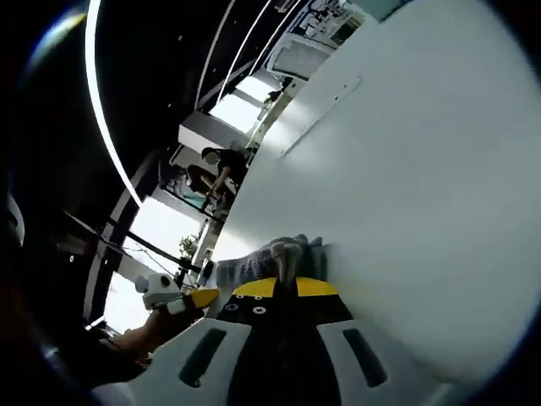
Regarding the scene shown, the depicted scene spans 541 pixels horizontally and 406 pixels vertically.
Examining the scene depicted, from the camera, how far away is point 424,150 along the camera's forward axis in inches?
3.59

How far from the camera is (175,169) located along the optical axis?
65.85 inches

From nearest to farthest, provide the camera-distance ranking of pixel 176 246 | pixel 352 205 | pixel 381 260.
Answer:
pixel 381 260 → pixel 352 205 → pixel 176 246

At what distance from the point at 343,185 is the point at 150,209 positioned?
4.97 metres

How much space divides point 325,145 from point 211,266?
54.6 centimetres

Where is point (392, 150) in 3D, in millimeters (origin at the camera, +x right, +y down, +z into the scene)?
(91, -37, 121)

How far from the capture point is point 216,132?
13.504 feet

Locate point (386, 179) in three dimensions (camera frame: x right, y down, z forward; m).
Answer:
(0.078, -0.013, 0.114)

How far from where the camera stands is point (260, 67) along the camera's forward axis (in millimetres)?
5350

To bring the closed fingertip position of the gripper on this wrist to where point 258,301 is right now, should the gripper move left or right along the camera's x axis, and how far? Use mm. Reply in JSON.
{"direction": "left", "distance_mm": 22}

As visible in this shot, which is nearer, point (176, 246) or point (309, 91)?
point (309, 91)

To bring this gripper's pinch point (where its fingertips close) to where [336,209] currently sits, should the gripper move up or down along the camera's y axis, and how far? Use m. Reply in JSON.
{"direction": "up", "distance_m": 0.045}

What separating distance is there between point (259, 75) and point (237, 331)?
6951 millimetres

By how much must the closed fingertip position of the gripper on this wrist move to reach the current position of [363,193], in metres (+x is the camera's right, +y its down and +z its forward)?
(0.054, -0.059, 0.003)

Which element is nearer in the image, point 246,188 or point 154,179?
point 246,188

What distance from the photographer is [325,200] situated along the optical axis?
17.7 centimetres

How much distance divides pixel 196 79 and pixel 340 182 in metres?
4.72

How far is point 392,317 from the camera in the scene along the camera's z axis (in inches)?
2.39

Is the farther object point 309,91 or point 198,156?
point 198,156

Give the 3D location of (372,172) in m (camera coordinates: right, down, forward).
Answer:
(0.076, -0.021, 0.132)

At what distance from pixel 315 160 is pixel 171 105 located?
4.32 m

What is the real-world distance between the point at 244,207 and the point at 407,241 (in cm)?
50.2

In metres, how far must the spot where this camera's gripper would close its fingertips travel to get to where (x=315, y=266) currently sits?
0.02

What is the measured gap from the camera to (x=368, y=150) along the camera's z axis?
15.0 centimetres

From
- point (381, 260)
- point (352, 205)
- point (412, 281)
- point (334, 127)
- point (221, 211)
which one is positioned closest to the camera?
point (412, 281)

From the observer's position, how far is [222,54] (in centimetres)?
350.9

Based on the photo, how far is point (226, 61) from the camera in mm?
3919
